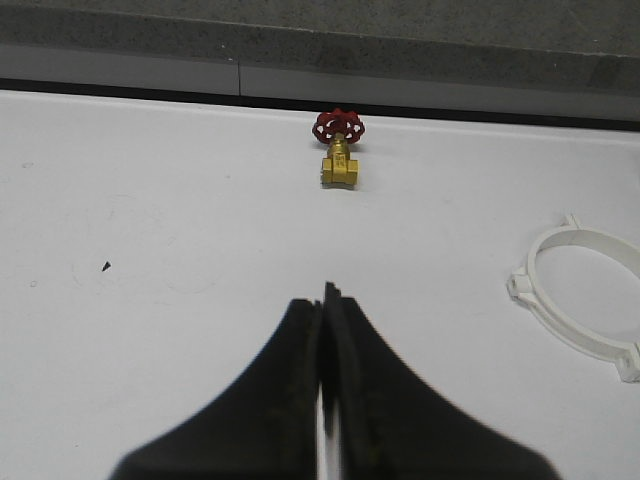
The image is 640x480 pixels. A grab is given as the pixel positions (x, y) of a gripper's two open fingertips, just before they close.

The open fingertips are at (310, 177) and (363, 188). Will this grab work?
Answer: Yes

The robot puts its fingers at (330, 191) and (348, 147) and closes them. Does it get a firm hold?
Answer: No

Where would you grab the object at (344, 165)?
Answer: [[300, 139], [360, 187]]

